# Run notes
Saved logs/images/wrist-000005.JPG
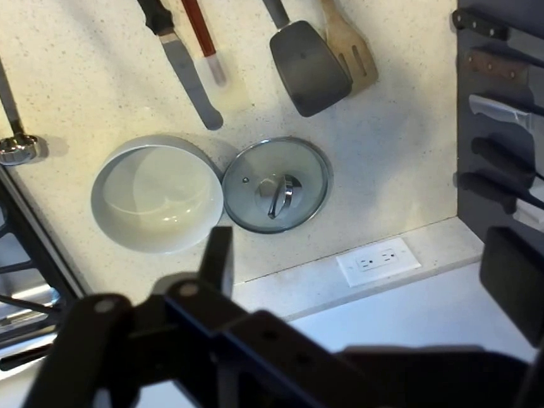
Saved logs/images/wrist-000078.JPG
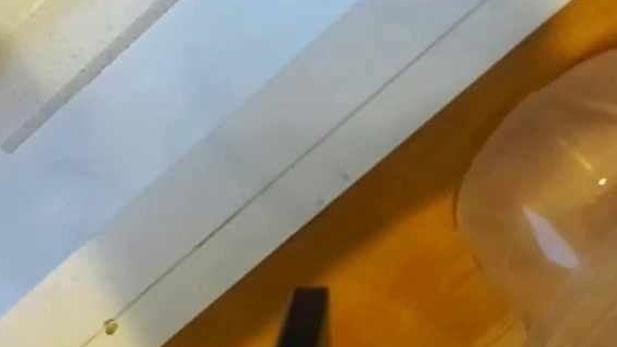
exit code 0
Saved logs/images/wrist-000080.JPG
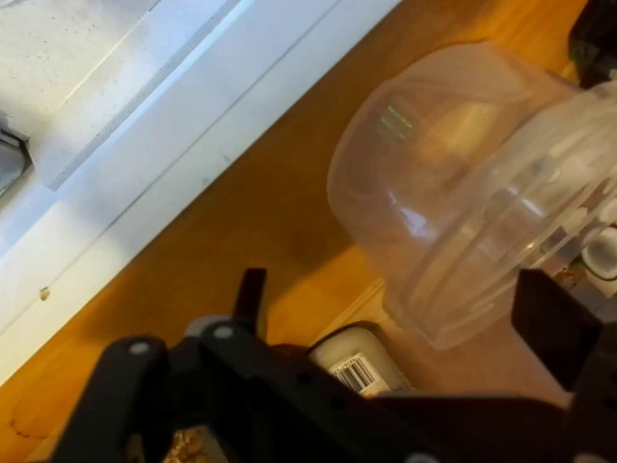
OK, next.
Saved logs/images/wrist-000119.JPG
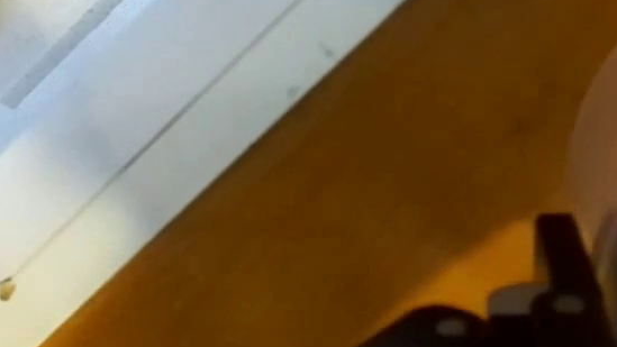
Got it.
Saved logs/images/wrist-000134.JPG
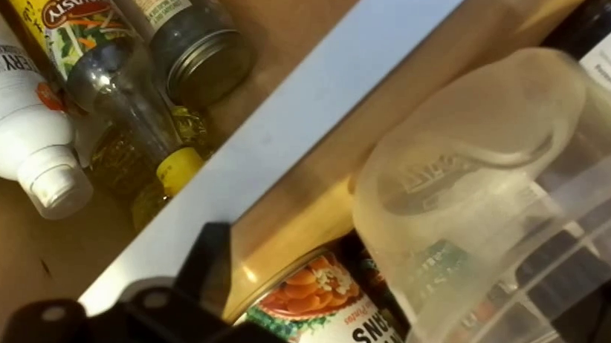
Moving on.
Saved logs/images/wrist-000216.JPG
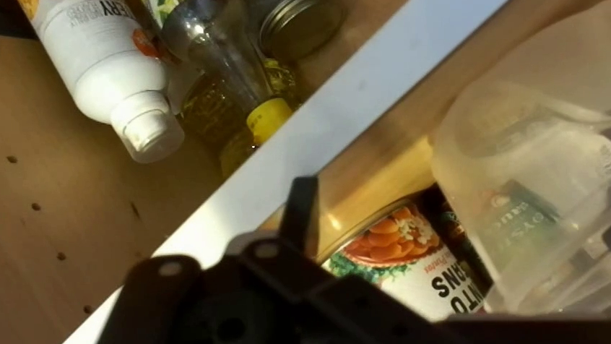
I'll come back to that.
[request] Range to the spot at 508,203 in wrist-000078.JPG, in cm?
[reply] ~25 cm
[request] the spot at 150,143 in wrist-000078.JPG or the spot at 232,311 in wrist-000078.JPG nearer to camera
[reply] The spot at 232,311 in wrist-000078.JPG
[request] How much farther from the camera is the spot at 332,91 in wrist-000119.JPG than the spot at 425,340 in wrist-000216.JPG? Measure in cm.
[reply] 8 cm
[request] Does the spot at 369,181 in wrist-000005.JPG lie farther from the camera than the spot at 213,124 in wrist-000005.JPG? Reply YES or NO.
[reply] YES
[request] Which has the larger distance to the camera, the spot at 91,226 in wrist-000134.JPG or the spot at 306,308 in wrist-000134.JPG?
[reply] The spot at 91,226 in wrist-000134.JPG
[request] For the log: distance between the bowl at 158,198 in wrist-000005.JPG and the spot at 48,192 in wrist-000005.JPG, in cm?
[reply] ~15 cm
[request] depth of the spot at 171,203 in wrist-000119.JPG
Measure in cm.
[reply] ~17 cm
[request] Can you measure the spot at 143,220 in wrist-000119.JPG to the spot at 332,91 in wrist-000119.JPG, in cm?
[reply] ~5 cm
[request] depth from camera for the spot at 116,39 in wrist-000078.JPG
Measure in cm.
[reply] ~76 cm
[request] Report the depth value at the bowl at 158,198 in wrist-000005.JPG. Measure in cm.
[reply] ~68 cm
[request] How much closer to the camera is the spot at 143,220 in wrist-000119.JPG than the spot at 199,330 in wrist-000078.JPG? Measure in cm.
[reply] 7 cm
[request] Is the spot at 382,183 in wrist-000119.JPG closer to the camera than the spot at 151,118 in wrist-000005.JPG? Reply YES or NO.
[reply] YES
